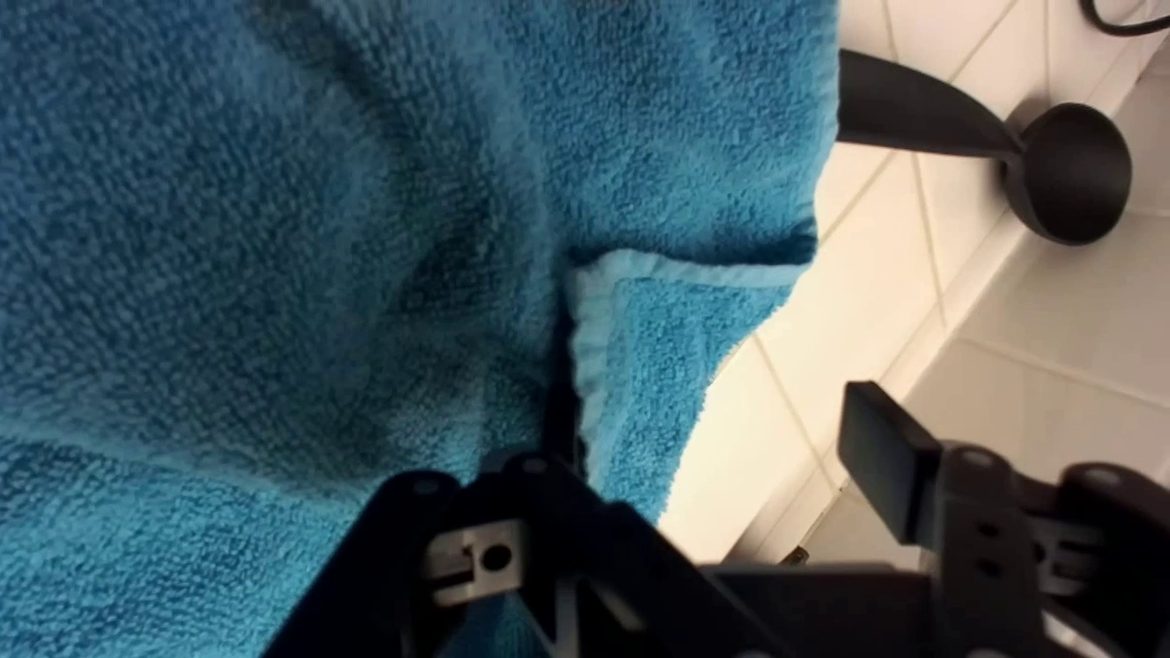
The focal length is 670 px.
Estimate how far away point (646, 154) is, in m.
0.183
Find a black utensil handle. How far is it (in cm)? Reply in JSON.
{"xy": [903, 111], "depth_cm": 21.4}
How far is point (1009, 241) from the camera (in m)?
0.373
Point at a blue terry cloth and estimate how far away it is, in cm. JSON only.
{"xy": [323, 184], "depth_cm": 11.7}
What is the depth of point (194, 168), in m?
0.107
